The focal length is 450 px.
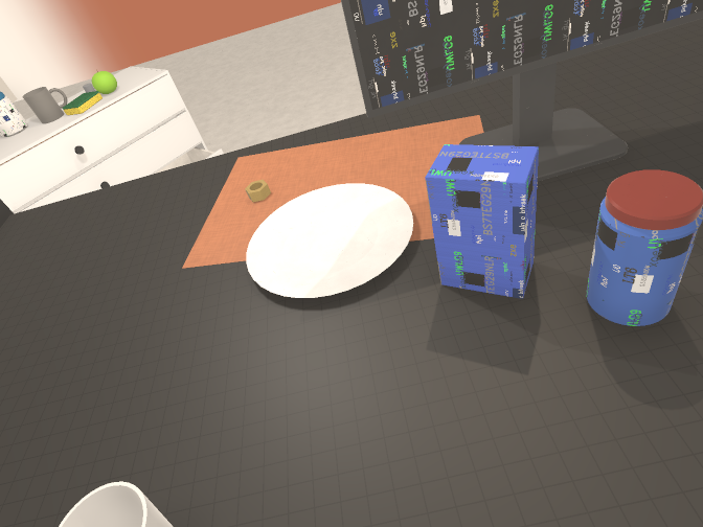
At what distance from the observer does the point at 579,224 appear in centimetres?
60.3

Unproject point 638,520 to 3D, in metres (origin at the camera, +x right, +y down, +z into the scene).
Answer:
(0.226, 0.202, 0.357)

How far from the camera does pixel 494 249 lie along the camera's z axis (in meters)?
0.501

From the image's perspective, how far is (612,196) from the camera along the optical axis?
41.3 centimetres

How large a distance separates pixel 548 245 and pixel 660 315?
16.0 cm

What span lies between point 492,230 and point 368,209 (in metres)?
0.277

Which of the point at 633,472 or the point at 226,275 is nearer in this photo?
the point at 633,472

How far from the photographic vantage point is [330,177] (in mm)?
839

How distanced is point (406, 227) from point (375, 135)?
33.0cm

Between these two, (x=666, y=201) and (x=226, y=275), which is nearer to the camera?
(x=666, y=201)

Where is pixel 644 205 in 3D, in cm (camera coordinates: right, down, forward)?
(25.5, -5.1, 39.6)

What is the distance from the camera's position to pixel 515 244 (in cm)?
48.3

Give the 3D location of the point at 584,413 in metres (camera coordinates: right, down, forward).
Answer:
(0.218, 0.141, 0.425)

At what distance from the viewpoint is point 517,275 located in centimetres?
51.3

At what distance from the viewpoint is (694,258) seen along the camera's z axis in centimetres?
52.1

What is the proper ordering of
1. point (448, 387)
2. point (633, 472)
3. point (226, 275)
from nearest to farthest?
point (633, 472)
point (448, 387)
point (226, 275)

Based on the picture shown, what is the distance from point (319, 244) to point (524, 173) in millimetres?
342

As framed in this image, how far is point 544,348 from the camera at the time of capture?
1.586 ft

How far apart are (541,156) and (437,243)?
1.001ft

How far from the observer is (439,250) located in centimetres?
54.0

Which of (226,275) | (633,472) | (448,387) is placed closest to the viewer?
(633,472)

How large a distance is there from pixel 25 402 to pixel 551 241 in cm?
73.2
